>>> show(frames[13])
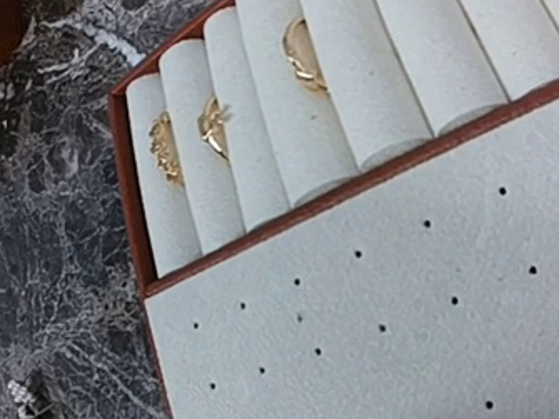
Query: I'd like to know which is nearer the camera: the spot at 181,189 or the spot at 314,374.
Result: The spot at 314,374
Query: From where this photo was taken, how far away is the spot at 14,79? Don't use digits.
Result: Twenty-five centimetres
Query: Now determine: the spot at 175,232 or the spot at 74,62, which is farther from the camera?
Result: The spot at 74,62
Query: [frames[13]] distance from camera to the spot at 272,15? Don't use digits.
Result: Twelve centimetres
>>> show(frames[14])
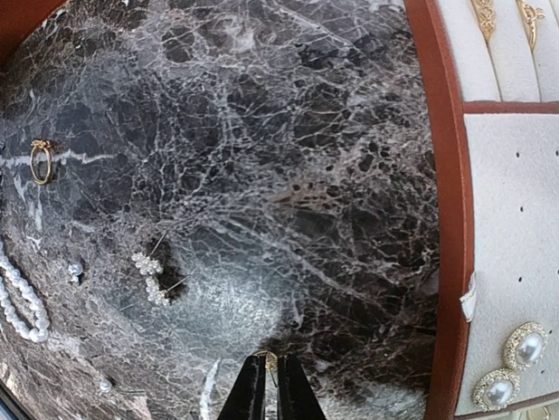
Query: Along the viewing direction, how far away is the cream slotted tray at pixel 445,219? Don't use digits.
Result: Eight centimetres
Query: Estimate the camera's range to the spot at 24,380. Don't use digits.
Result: Sixteen centimetres
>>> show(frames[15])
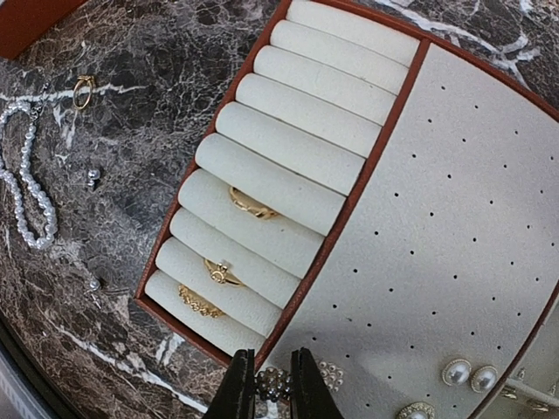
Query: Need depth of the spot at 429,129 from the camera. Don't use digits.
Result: Nine centimetres
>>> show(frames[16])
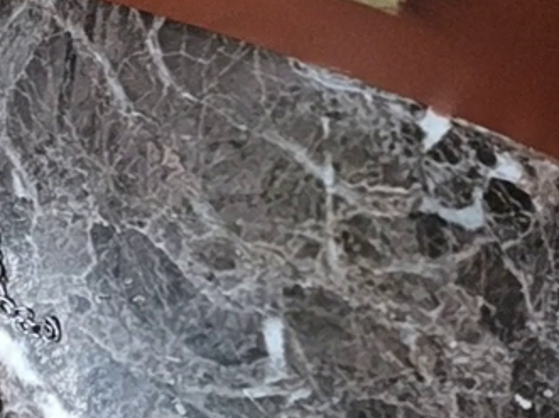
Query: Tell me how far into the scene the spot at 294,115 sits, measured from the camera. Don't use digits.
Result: Eleven centimetres
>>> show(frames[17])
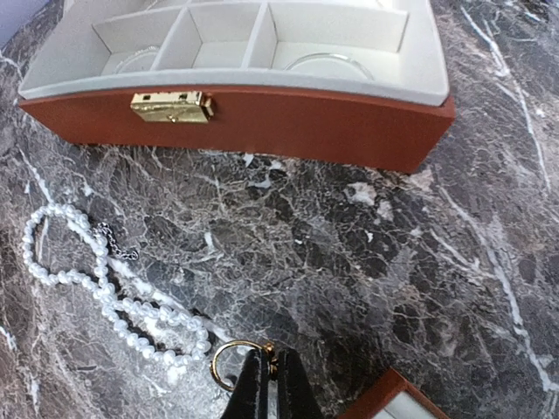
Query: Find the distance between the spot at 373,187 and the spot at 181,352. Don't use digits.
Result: Thirteen centimetres
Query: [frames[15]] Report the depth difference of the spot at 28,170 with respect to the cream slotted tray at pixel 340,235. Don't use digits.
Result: Eight centimetres
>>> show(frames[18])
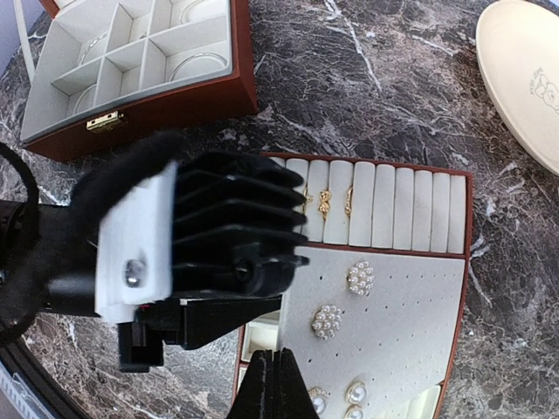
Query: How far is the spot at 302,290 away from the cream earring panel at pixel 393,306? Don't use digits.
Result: Six centimetres
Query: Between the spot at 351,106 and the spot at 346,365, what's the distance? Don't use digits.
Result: Nineteen centimetres
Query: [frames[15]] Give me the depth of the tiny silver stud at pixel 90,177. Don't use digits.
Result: Fifteen centimetres
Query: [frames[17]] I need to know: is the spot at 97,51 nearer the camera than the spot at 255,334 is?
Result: Nope
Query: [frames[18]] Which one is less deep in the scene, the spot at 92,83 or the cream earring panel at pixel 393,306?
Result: The cream earring panel at pixel 393,306
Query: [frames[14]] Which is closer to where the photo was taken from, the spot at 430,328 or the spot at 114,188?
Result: The spot at 430,328
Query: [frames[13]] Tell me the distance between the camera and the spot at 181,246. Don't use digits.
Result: Fourteen centimetres
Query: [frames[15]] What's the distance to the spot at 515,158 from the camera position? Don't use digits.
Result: Eight centimetres
